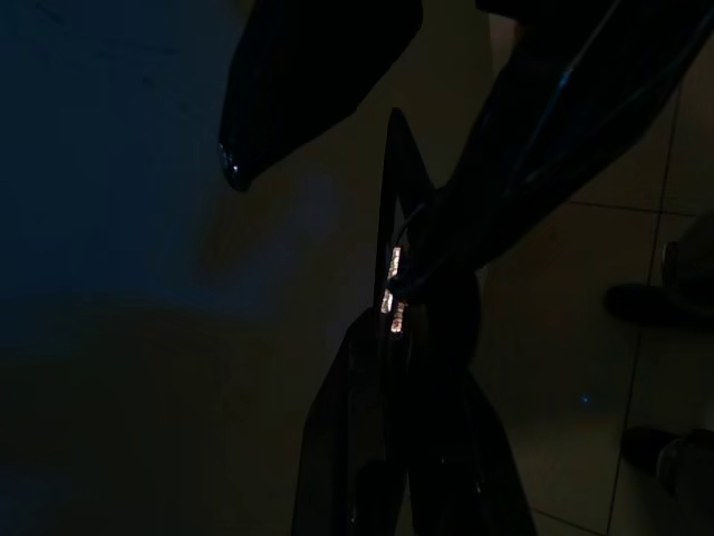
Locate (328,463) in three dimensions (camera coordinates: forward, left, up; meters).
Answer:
(0.066, 0.004, -0.029)

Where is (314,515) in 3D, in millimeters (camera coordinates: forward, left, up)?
(61, 6, -34)

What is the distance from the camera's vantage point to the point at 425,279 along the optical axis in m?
0.065

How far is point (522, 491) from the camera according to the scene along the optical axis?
63 millimetres

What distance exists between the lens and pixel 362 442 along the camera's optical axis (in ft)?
0.220

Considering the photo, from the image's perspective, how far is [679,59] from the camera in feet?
0.182

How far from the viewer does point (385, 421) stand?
0.071 m

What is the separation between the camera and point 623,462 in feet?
2.118

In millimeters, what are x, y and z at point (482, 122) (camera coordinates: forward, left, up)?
(61, -17, 20)

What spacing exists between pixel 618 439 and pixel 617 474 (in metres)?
0.049

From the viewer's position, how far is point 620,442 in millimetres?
658

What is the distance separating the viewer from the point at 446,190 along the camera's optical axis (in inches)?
2.52

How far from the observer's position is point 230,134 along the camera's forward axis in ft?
0.305
